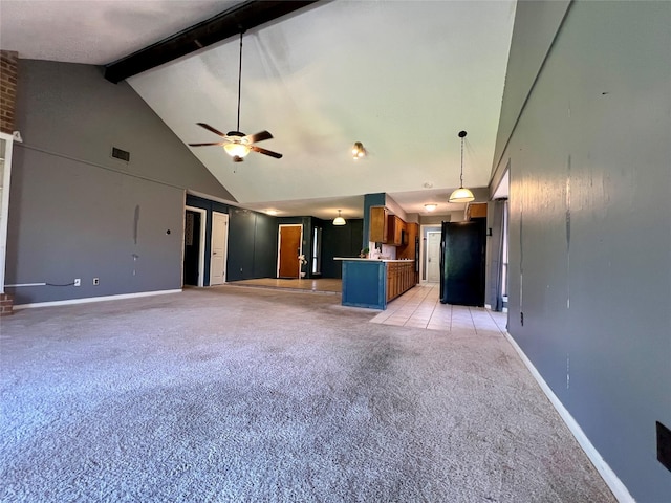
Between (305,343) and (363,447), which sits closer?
(363,447)

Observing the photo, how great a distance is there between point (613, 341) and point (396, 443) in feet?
3.46

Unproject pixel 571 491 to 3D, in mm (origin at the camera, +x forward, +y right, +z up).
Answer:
(1062, 941, -958)

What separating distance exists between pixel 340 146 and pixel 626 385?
5.47 m

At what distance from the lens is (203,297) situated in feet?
19.6

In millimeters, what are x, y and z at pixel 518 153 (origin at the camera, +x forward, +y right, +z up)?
(2941, 2018, 1081)

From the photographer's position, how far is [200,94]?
5320 millimetres

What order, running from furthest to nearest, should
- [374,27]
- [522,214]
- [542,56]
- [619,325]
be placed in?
[374,27] → [522,214] → [542,56] → [619,325]

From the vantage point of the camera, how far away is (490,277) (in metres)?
5.39

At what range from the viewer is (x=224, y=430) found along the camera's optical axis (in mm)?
1370

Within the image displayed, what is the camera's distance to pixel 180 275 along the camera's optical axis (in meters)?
6.77

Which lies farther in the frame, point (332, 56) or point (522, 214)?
point (332, 56)

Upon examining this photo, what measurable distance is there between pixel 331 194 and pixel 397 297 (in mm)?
3132

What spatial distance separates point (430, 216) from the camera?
32.1ft

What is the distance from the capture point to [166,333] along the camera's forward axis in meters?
3.08

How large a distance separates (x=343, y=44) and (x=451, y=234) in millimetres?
4019

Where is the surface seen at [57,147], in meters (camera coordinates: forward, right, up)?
(4.50, -4.70, 1.76)

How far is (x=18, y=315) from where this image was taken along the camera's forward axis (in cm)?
375

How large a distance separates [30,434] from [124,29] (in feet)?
17.0

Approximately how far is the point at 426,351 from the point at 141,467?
7.67 feet

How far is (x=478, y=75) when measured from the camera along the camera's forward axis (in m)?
3.89

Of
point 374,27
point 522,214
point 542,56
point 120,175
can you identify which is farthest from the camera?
point 120,175

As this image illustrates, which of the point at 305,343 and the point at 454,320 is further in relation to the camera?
the point at 454,320
